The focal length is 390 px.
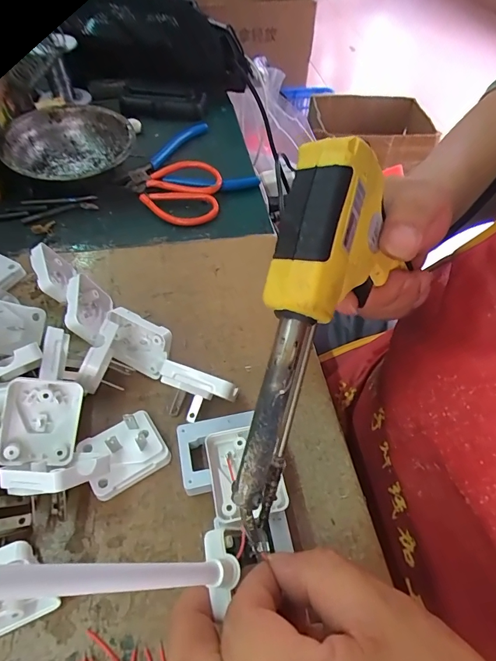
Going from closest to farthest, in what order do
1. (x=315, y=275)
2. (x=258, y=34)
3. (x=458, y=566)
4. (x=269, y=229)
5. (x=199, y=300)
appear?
(x=315, y=275), (x=458, y=566), (x=199, y=300), (x=269, y=229), (x=258, y=34)

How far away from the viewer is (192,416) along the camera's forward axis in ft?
0.824

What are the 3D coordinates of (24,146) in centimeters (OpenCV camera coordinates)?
(-23.3, -19.1, 40.5)

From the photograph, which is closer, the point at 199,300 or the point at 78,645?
the point at 78,645

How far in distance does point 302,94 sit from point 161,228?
150.1cm

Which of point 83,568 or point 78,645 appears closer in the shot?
point 83,568

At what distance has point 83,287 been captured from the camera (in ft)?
0.954

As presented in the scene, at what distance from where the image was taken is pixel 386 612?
135 mm

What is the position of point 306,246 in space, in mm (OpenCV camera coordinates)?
(25, -36, 166)

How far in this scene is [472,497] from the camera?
0.597 ft

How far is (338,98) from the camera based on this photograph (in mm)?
1200

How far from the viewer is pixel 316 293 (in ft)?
0.532

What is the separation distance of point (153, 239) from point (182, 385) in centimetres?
18.1

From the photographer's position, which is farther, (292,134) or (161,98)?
(292,134)

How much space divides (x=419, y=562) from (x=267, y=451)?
0.488 ft

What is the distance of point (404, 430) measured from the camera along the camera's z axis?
0.227m

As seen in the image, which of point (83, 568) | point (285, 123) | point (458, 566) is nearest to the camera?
point (83, 568)

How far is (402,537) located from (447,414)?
108 mm

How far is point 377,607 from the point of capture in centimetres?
13.7

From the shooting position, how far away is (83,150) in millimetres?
438

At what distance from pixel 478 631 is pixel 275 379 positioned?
0.591 ft

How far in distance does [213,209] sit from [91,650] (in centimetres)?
34.0

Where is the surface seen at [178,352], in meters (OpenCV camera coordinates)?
(-0.053, 0.017, 0.291)
